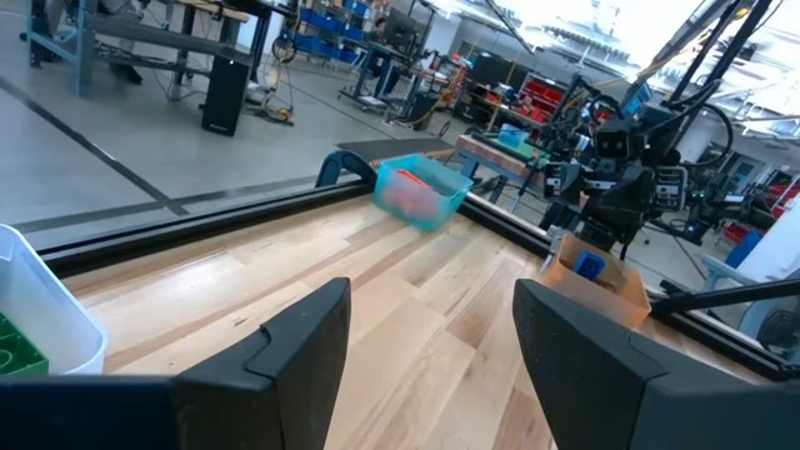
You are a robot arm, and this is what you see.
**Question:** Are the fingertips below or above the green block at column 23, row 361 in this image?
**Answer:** above

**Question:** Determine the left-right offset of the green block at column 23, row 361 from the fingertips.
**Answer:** left: 0.207 m

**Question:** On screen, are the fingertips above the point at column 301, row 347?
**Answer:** yes

